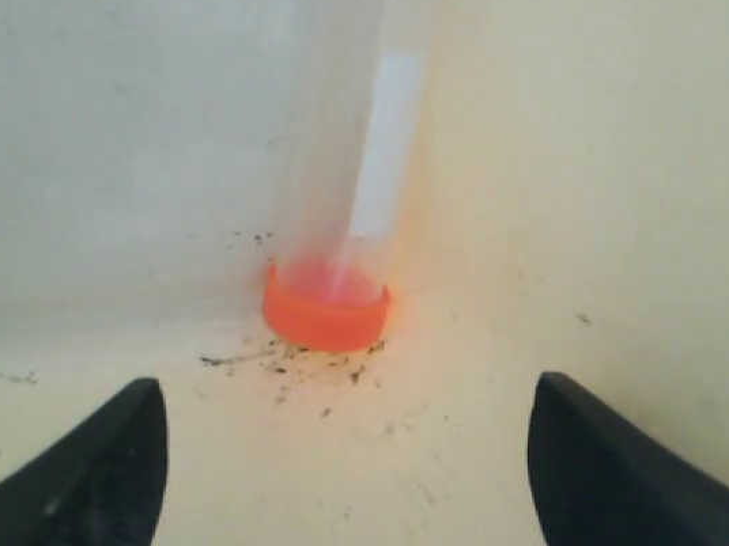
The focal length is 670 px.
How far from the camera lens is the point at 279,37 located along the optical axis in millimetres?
159

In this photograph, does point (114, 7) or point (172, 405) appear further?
point (172, 405)

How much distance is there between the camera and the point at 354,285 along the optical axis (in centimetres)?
19.9

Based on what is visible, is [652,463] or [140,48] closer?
[652,463]

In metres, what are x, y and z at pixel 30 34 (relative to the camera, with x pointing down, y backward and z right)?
(-0.051, -0.141, -0.071)

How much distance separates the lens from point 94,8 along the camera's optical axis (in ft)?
0.469

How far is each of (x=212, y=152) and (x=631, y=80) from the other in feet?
0.407

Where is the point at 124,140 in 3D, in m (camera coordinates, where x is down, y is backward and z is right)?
(-0.032, -0.158, -0.057)

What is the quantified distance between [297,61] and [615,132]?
10.2cm

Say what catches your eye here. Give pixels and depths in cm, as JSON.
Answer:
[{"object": "orange-red screw cap", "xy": [323, 308], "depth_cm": 19.7}]

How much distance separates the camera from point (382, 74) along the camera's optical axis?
0.565ft

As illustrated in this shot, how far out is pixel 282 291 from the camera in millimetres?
191

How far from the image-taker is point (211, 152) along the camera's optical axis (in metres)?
0.167

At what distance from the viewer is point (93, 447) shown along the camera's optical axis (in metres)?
0.090

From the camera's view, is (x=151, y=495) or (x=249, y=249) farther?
(x=249, y=249)

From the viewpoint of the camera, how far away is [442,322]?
215 mm

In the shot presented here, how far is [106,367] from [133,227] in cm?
4.1

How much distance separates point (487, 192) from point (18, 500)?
0.502 feet
